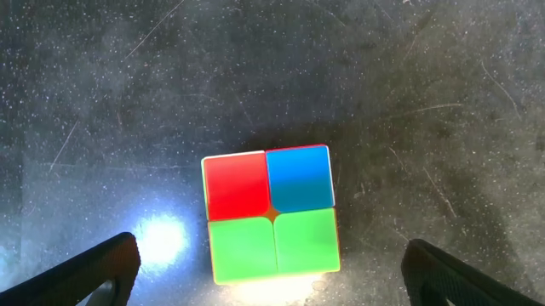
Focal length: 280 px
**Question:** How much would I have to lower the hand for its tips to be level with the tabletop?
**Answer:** about 5.9 centimeters

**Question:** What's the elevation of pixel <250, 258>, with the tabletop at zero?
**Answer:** about 5.0 centimeters

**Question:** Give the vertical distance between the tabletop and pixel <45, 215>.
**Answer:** about 0.0 centimeters

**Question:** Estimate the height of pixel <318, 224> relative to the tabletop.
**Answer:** about 5.0 centimeters

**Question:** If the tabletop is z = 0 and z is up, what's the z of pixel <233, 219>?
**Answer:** about 5.0 centimeters

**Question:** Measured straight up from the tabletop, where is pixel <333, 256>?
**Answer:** about 5.0 centimeters

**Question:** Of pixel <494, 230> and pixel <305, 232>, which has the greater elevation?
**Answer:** pixel <305, 232>

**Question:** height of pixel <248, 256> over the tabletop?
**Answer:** about 5.0 centimeters

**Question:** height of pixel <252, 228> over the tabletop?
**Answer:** about 5.0 centimeters

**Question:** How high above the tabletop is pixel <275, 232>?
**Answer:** about 5.0 centimeters

